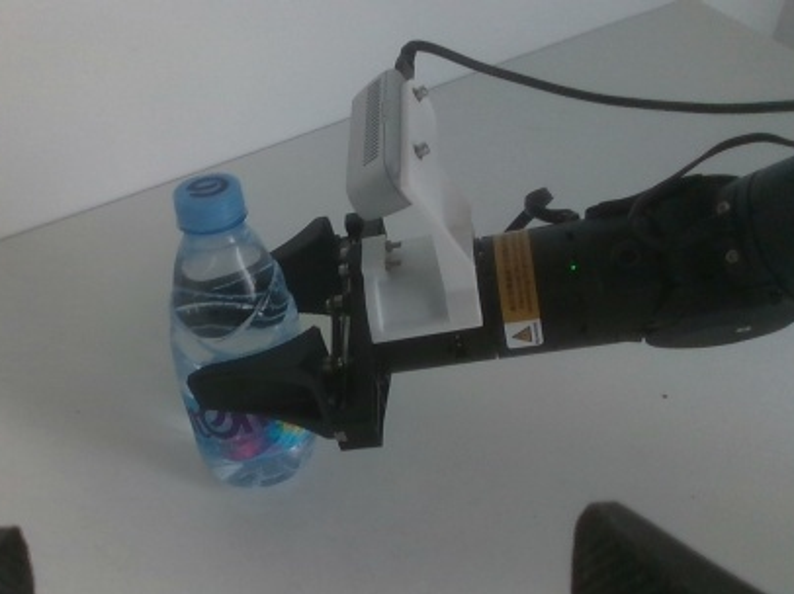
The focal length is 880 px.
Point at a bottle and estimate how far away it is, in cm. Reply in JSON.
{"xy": [233, 309], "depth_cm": 38.8}
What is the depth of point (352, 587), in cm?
44.6
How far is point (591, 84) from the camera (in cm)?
75.4
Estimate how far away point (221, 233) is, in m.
0.380
